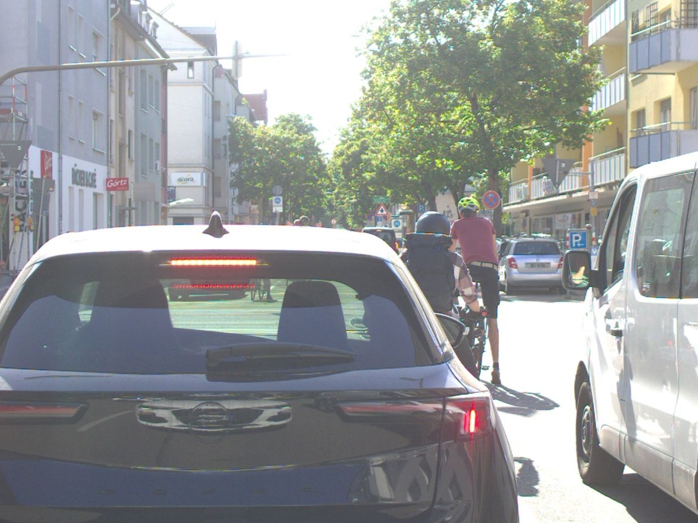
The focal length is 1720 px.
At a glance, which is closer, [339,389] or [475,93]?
[339,389]

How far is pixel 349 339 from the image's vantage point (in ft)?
16.1

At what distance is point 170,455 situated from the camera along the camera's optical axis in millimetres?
4521

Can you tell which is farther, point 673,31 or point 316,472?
point 673,31

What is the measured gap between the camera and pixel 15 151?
153 ft

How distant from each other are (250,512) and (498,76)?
158 feet

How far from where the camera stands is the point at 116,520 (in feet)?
14.9

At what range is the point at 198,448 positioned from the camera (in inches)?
179

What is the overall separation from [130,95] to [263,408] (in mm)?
62602

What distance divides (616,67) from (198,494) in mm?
62230

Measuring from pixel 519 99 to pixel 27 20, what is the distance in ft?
51.2

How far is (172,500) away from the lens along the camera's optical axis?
4522 millimetres

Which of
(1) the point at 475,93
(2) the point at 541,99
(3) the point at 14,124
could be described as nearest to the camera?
(3) the point at 14,124

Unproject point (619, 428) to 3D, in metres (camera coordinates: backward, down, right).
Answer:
(-9.68, 0.94, 1.52)

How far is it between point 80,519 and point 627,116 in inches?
2559

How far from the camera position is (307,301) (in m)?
4.98

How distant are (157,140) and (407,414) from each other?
7301 cm

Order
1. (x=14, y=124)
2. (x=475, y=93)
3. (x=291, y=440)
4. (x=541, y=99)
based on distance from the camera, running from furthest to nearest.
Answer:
1. (x=475, y=93)
2. (x=541, y=99)
3. (x=14, y=124)
4. (x=291, y=440)

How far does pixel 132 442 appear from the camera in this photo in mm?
4527

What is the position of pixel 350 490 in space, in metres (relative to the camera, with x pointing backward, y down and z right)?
(-4.51, 0.60, 0.00)

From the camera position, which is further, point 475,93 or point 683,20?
point 475,93

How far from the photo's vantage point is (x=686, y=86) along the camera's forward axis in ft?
171

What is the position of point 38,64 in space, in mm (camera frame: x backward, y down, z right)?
(-46763, -5332, -8459)
